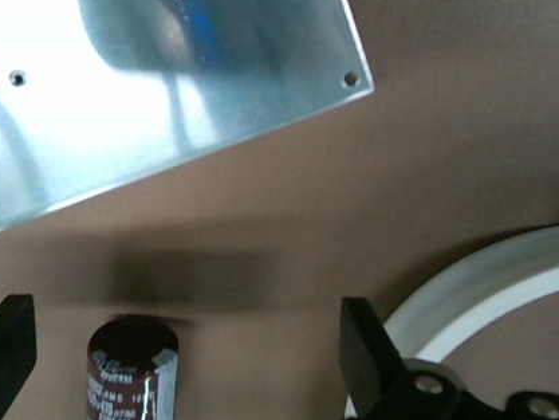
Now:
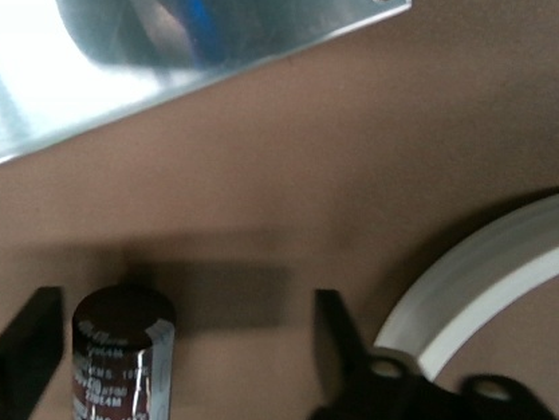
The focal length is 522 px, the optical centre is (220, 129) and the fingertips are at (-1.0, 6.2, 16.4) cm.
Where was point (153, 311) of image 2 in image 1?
[159, 342]
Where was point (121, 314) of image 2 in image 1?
[131, 344]
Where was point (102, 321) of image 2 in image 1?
[114, 351]
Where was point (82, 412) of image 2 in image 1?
out of view
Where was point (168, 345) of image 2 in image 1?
[172, 371]
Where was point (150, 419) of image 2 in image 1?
out of view
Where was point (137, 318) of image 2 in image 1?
[145, 348]
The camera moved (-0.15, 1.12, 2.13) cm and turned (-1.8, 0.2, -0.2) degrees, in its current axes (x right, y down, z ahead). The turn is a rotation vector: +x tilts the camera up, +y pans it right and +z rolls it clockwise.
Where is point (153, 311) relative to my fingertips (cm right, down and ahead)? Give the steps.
Same point in image 1: (159, 342)
Lens distortion: small
Without the rotation = (159, 342) rotated by (1.8, -0.2, 0.2) degrees = (157, 323)
Shift in y = 323 - 311 = 12 px
Pixels from centre = 323 - 129 = 194 px
Depth = (focal length * move down - pixels from centre * move ahead) / shift = (522 * 1.12 - 194 * 2.13) / 12 = (584.64 - 413.22) / 12 = 171.42 / 12 = 14.3 cm
Right of the camera = (x - centre x) * depth / focal length = (153 - 220) * 14.3 / 522 = -1.8 cm
Down from the camera = (y - centre y) * depth / focal length = (311 - 129) * 14.3 / 522 = 5.0 cm
Offset = (right, down, depth) - fingertips = (-1.8, 5.0, 14.3) - (-1.0, 6.2, 16.4) = (-0.8, -1.2, -2.1) cm
Would closing now pinch that exact spot? maybe
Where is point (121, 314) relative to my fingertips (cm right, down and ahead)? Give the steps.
Same point in image 1: (131, 344)
Lens distortion: small
Without the rotation = (131, 344) rotated by (1.8, -0.2, 0.2) degrees = (130, 325)
Shift in y = 325 - 314 = 11 px
Pixels from centre = 325 - 129 = 196 px
Depth = (focal length * move down - pixels from centre * move ahead) / shift = (522 * 1.12 - 196 * 2.13) / 11 = (584.64 - 417.48) / 11 = 167.16 / 11 = 15.2 cm
Right of the camera = (x - centre x) * depth / focal length = (121 - 220) * 15.2 / 522 = -2.9 cm
Down from the camera = (y - centre y) * depth / focal length = (314 - 129) * 15.2 / 522 = 5.4 cm
Offset = (right, down, depth) - fingertips = (-2.9, 5.4, 15.2) - (-1.0, 6.2, 16.4) = (-1.9, -0.8, -1.2) cm
Would closing now pinch that exact spot? yes
